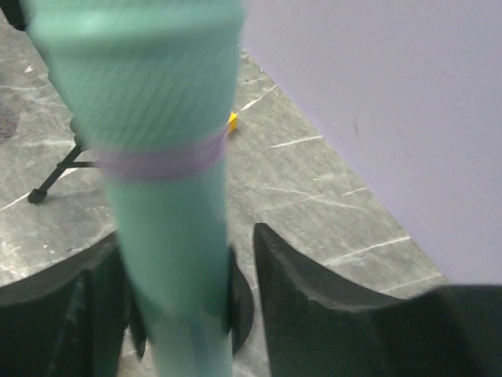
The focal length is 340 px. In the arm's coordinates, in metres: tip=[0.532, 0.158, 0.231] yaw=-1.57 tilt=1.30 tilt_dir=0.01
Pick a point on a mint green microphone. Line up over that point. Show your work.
Mint green microphone: pixel (140, 55)
Where the gripper would land: (195, 229)
Offset right in the image ~ -0.006 m
Offset up in the image ~ 0.006 m
Image right, in the arm's axes = (cos(yaw), sin(yaw)) = (cos(-1.57), sin(-1.57)) = (0.001, -1.000)
Image up, in the arm's axes = (-sin(yaw), cos(yaw)) = (1.000, 0.001)
Move = offset right * image right + offset up * image up = -0.006 * (0.001, -1.000) + 0.006 * (1.000, 0.001) = (0.006, 0.006) m
Target = tip + move = (0.532, 0.158) + (0.006, 0.006) = (0.538, 0.164) m
Distance to move = sqrt(0.006**2 + 0.006**2) = 0.008 m
Already lined up (within 0.02 m)? 0.008 < 0.02, so yes
